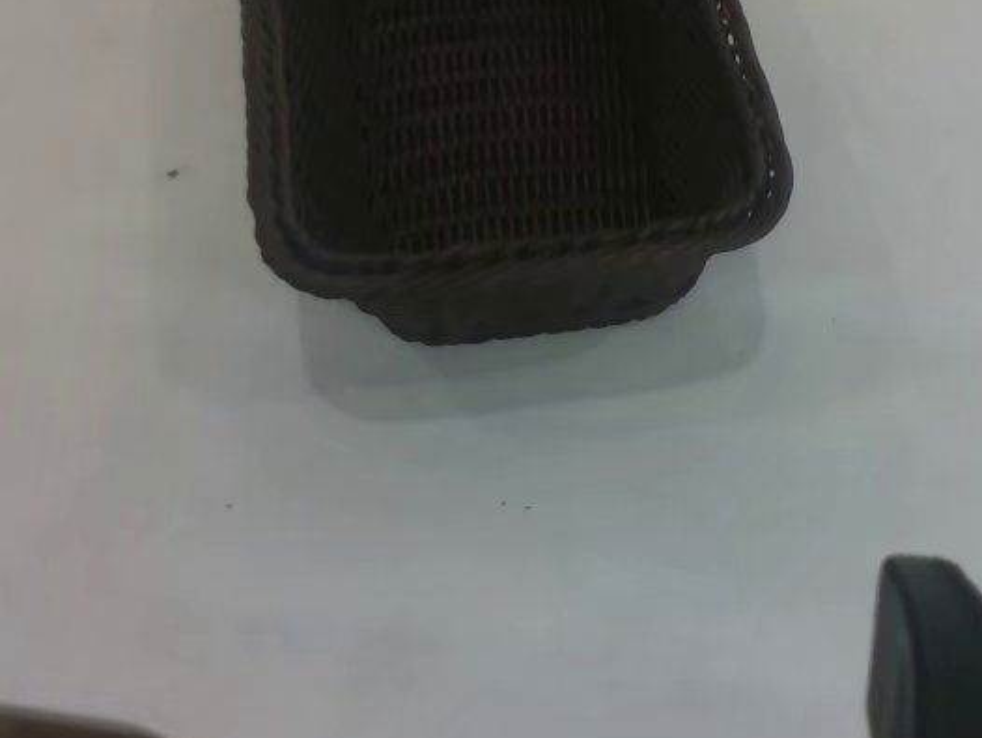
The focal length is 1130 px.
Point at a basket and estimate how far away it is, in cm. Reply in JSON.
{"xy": [506, 107], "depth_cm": 54.9}
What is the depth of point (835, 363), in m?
0.500
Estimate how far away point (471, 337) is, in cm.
48.0
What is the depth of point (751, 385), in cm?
49.2
